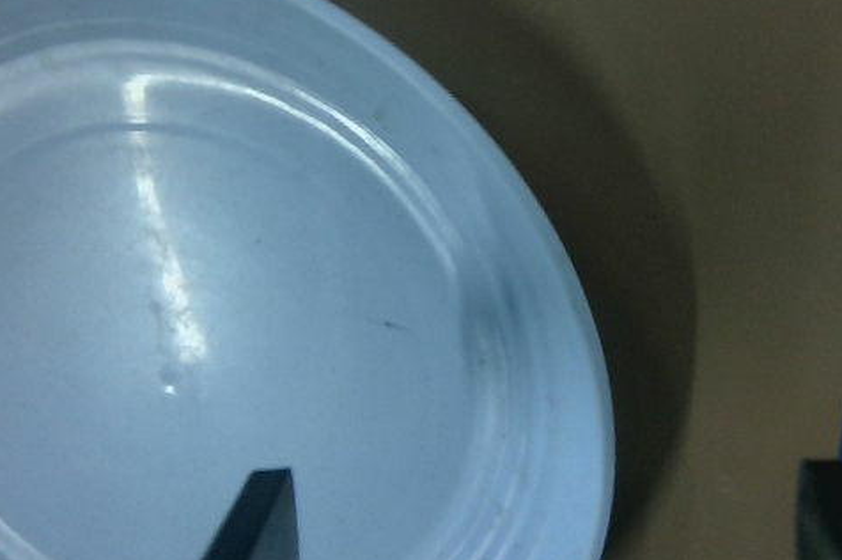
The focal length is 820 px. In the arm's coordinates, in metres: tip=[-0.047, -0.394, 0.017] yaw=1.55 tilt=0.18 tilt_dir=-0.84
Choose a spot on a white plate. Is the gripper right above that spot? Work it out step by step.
White plate: at (218, 247)
Where the gripper would land: (544, 448)
Gap right in the image ~ -0.070 m
Gap up in the image ~ 0.041 m
Image right, in the arm's axes = (cos(yaw), sin(yaw)) = (cos(1.55), sin(1.55)) = (0.021, 1.000)
Image up, in the arm's axes = (-sin(yaw), cos(yaw)) = (-1.000, 0.021)
Move = gap right * image right + gap up * image up = -0.070 * (0.021, 1.000) + 0.041 * (-1.000, 0.021) = (-0.042, -0.069) m
Target = tip + move = (-0.047, -0.394) + (-0.042, -0.069) = (-0.089, -0.463) m
Length of the move = sqrt((-0.042)**2 + (-0.069)**2) = 0.081 m
Lined up (within 0.02 m)? 0.081 >= 0.02, so no
